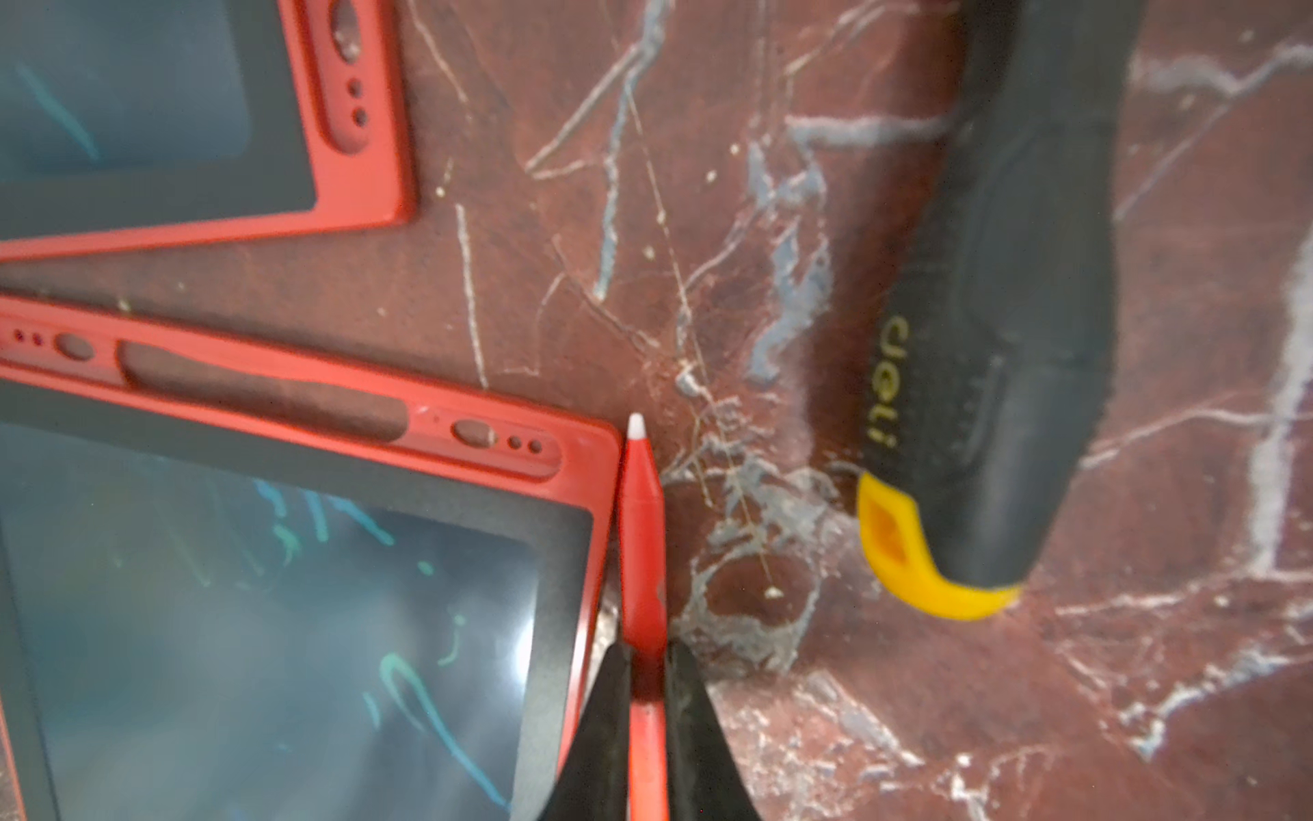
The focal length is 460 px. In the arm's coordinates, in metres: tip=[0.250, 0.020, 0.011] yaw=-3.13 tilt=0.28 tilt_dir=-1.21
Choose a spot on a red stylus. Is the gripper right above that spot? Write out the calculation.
Red stylus: pixel (640, 483)
Going straight down, the gripper lands at: (648, 667)
Offset right in the image ~ -0.001 m
Offset up in the image ~ 0.039 m
Image right, in the arm's axes = (cos(yaw), sin(yaw)) = (cos(-3.13), sin(-3.13)) = (-1.000, -0.012)
Image up, in the arm's axes = (-sin(yaw), cos(yaw)) = (0.012, -1.000)
Move = offset right * image right + offset up * image up = -0.001 * (-1.000, -0.012) + 0.039 * (0.012, -1.000) = (0.001, -0.039) m
New position = tip + move = (0.250, 0.020) + (0.001, -0.039) = (0.251, -0.019) m
Distance to move = sqrt(0.001**2 + (-0.039)**2) = 0.039 m
Lined up (within 0.02 m)? 0.039 >= 0.02, so no
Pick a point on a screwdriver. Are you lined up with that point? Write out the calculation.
Screwdriver: pixel (991, 357)
Going straight down, the gripper lands at: (648, 667)
Offset right in the image ~ 0.043 m
Offset up in the image ~ 0.064 m
Image right, in the arm's axes = (cos(yaw), sin(yaw)) = (cos(-3.13), sin(-3.13)) = (-1.000, -0.012)
Image up, in the arm's axes = (-sin(yaw), cos(yaw)) = (0.012, -1.000)
Move = offset right * image right + offset up * image up = 0.043 * (-1.000, -0.012) + 0.064 * (0.012, -1.000) = (-0.042, -0.065) m
New position = tip + move = (0.250, 0.020) + (-0.042, -0.065) = (0.208, -0.045) m
Distance to move = sqrt((-0.042)**2 + (-0.065)**2) = 0.077 m
Lined up (within 0.02 m)? 0.077 >= 0.02, so no
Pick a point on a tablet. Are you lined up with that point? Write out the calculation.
Tablet: pixel (298, 614)
Going straight down, the gripper lands at: (648, 667)
Offset right in the image ~ -0.074 m
Offset up in the image ~ 0.008 m
Image right, in the arm's axes = (cos(yaw), sin(yaw)) = (cos(-3.13), sin(-3.13)) = (-1.000, -0.012)
Image up, in the arm's axes = (-sin(yaw), cos(yaw)) = (0.012, -1.000)
Move = offset right * image right + offset up * image up = -0.074 * (-1.000, -0.012) + 0.008 * (0.012, -1.000) = (0.074, -0.007) m
New position = tip + move = (0.250, 0.020) + (0.074, -0.007) = (0.324, 0.013) m
Distance to move = sqrt(0.074**2 + (-0.007)**2) = 0.074 m
Lined up (within 0.02 m)? 0.074 >= 0.02, so no
